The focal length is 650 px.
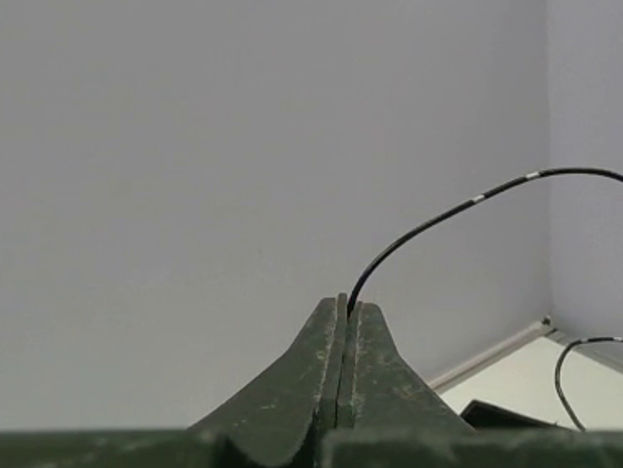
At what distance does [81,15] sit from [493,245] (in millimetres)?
680

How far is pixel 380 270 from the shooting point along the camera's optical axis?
921 mm

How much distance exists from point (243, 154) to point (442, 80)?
30.5 cm

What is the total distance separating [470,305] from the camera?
1.037m

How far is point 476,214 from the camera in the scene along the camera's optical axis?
0.984 m

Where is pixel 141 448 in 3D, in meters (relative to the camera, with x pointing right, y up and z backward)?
(-0.009, -0.011, -0.035)

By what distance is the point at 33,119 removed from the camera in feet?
2.105

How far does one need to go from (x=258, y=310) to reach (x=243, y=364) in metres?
0.076

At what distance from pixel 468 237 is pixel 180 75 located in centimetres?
50.9

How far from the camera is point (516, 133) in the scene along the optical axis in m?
0.983

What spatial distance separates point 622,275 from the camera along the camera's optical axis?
988mm

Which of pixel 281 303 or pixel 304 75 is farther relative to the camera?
pixel 281 303

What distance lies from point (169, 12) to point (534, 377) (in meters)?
0.740

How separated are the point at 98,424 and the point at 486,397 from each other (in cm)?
54.9

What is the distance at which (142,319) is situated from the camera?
2.505ft

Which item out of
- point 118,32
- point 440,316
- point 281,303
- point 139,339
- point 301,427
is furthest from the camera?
point 440,316

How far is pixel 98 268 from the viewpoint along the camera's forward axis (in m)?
0.718

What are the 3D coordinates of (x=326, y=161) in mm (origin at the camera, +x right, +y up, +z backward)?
(20, 92, -823)

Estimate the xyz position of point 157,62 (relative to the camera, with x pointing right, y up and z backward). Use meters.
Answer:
(-0.156, 0.176, -0.682)

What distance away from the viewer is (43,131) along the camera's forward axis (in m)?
0.649

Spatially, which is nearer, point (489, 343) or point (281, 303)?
point (281, 303)

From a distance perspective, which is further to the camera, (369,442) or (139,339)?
(139,339)

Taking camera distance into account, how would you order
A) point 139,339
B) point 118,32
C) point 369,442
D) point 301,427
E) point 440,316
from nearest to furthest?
1. point 369,442
2. point 301,427
3. point 118,32
4. point 139,339
5. point 440,316
